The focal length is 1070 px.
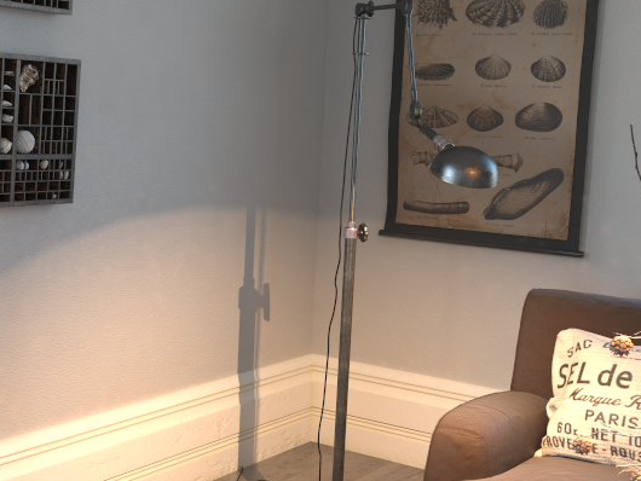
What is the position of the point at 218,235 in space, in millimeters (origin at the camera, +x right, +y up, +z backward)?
(-363, 19, -3788)

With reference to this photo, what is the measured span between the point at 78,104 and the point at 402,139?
143cm

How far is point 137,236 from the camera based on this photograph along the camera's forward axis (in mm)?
3424

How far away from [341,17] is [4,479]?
2.21 meters

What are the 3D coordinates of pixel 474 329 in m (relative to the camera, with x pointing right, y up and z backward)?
(0.57, -0.33, -4.01)

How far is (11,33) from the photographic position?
2901mm

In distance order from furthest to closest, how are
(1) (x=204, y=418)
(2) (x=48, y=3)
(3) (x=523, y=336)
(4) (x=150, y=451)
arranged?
(1) (x=204, y=418) → (4) (x=150, y=451) → (3) (x=523, y=336) → (2) (x=48, y=3)

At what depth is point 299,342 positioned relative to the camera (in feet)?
14.2

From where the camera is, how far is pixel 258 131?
3928 millimetres

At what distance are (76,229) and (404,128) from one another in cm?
141

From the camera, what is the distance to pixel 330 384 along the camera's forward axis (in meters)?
4.32

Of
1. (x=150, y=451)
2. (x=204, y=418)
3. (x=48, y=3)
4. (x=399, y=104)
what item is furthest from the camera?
(x=399, y=104)

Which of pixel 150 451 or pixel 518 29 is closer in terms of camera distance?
pixel 150 451

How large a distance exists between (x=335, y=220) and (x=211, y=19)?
1.04 metres

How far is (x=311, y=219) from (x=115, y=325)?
116 cm

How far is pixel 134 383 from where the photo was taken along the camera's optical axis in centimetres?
349

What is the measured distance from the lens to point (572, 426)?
115 inches

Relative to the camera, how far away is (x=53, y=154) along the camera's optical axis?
2998mm

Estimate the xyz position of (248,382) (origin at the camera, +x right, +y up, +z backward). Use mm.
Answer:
(-270, -531, -3995)

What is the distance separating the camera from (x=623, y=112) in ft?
12.0

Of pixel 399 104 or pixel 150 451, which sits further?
pixel 399 104

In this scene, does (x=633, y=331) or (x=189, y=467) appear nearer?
(x=633, y=331)

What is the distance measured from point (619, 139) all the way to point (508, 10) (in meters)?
0.60
